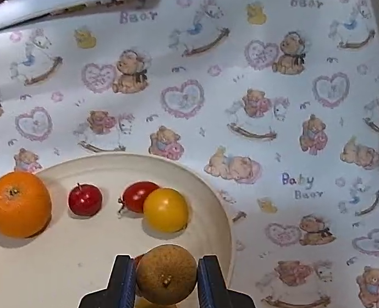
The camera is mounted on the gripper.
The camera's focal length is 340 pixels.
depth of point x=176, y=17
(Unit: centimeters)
Around 23.8 centimeters.

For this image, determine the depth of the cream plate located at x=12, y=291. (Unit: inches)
Looks like 7.4 inches.

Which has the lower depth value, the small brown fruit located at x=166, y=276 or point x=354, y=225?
The small brown fruit located at x=166, y=276 is the nearer one.

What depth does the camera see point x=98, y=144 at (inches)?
Estimated at 11.5 inches.

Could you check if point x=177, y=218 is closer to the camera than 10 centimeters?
no

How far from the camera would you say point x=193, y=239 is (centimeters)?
The camera is 21.4 centimeters from point x=193, y=239.

